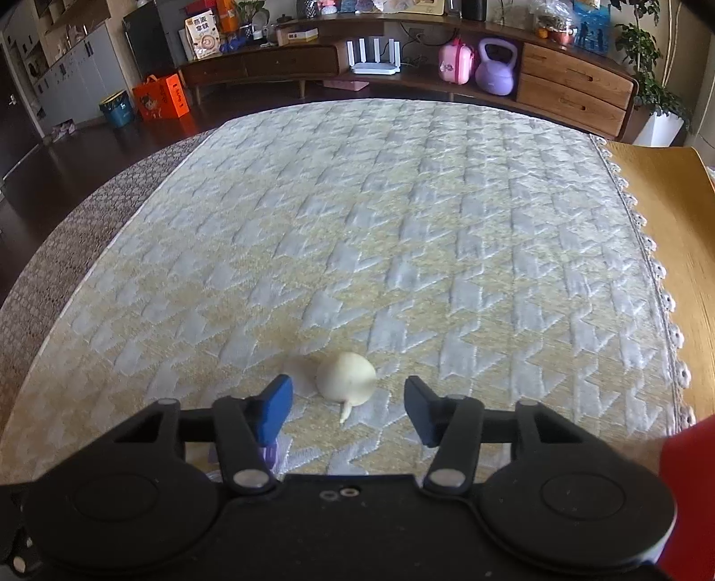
Is the long low wooden sideboard at (571, 90) nearer the camera than the spot at (318, 298) is? Return a boolean. If something is missing from the image, reply "none".
=> false
At which pixel can you see a white router, and how far away, in cm? If something is missing from the image, reply "none".
=> (376, 65), 133 centimeters
If you stretched a string from the spot at (347, 272) straight to the spot at (602, 114), how long would it be? A rough figure will do.
=> roughly 147 centimeters
What distance is the spot at (445, 464) from the camera at? A rough figure will do.
=> roughly 6 centimeters
does the camera sit more than 160 centimeters from the purple kettlebell
Return a boolean. If something is missing from the image, reply "none".
=> false
